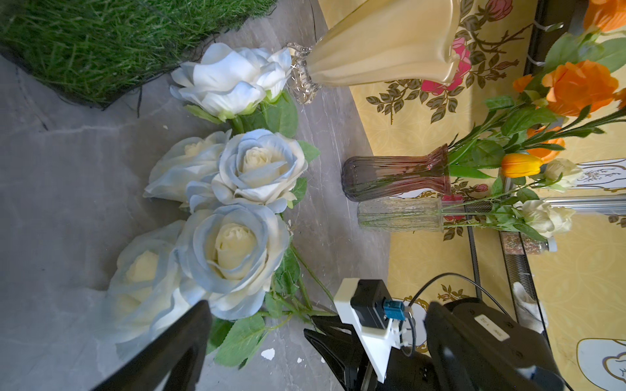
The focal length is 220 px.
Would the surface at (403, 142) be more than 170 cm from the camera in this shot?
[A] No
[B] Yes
A
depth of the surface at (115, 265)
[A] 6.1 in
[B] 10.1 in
A
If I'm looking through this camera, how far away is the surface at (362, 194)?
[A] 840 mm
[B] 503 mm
B
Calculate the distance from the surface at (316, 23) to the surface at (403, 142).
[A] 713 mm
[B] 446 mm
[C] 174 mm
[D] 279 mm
B
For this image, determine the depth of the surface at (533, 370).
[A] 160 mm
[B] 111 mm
A
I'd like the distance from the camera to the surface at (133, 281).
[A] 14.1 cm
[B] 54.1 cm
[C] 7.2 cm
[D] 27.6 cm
A
